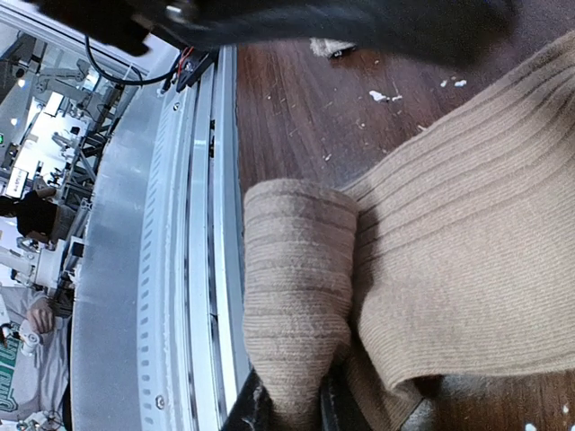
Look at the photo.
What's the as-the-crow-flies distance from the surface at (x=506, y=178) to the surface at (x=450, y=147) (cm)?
2.0 cm
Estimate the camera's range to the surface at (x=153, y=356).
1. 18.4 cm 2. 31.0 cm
1.
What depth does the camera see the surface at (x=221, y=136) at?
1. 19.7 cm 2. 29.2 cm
1.
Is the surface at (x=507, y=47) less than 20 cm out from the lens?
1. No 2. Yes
2.
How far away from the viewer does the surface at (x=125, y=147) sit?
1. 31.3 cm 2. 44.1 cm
2.
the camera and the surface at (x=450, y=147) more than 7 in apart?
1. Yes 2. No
2.
